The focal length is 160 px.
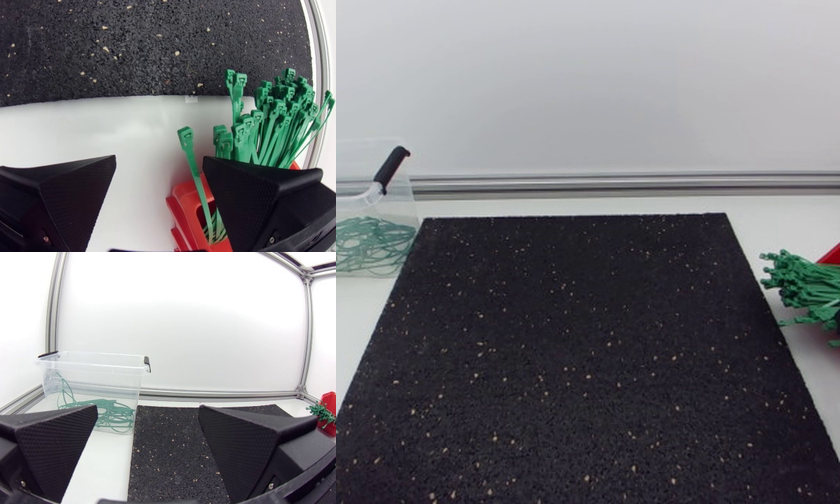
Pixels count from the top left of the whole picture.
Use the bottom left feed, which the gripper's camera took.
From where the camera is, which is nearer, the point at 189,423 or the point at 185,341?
the point at 189,423

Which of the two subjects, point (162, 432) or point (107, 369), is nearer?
point (107, 369)

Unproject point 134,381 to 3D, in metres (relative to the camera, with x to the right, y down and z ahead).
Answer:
(-0.070, 0.008, 0.325)

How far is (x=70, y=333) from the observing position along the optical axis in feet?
1.777

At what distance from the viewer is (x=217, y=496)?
0.668 ft

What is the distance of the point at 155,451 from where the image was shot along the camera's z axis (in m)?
0.312

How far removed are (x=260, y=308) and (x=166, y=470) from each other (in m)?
0.748

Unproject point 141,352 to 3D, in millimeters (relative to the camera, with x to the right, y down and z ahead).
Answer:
(-102, -98, 603)

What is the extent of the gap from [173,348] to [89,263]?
19.81 inches

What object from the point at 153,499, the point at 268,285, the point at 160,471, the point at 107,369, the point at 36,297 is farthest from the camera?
the point at 268,285

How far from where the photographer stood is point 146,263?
1.667ft

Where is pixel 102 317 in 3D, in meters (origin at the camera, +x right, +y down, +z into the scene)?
(-0.248, -0.230, 0.545)

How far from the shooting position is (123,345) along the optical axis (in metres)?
0.586

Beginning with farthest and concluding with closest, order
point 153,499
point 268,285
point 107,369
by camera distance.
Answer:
point 268,285
point 107,369
point 153,499

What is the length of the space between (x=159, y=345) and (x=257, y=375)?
498 millimetres

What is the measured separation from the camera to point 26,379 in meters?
0.386

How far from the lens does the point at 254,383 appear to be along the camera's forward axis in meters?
0.714

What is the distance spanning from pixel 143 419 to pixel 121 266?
22.26 inches

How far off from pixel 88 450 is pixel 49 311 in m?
0.533

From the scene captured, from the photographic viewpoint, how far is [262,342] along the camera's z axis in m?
0.665

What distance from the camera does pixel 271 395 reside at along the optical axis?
2.327 feet

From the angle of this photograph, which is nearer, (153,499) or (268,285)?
(153,499)

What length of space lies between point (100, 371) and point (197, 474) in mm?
274
